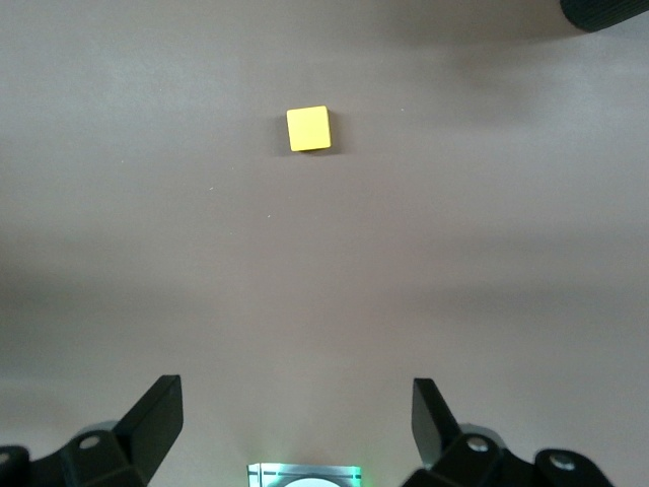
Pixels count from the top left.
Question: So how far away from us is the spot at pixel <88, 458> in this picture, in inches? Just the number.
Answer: 3.9

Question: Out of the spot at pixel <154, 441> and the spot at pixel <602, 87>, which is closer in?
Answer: spot at pixel <154, 441>

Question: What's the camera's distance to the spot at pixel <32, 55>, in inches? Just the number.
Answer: 20.4

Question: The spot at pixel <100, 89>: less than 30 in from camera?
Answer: Yes.

